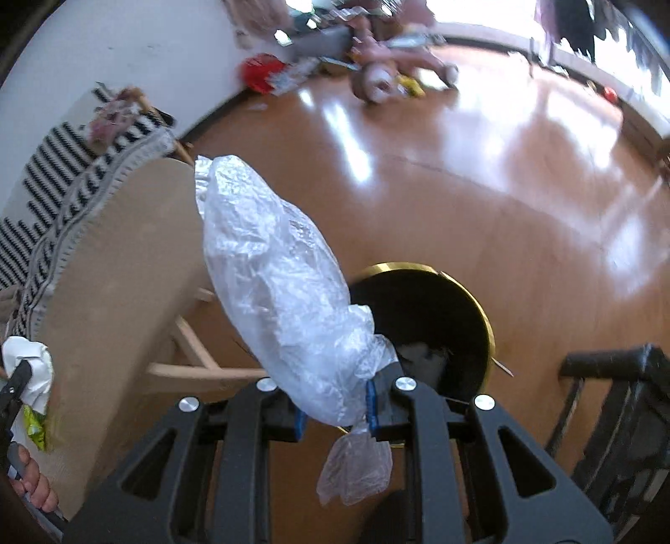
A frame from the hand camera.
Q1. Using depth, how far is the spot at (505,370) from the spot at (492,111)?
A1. In the real scene, the spot at (505,370) and the spot at (492,111) are separated by 116.6cm, point to point.

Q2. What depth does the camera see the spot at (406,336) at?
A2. In camera coordinates, the spot at (406,336) has a depth of 46.5cm.

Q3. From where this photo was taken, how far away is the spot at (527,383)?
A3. The spot at (527,383) lies at roughly 40.9cm from the camera.

